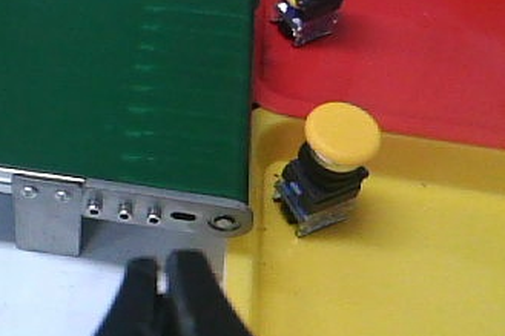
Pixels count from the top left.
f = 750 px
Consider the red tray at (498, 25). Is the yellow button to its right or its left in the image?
left
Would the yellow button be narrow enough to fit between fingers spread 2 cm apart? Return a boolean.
false
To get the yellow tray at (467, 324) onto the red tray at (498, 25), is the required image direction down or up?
up
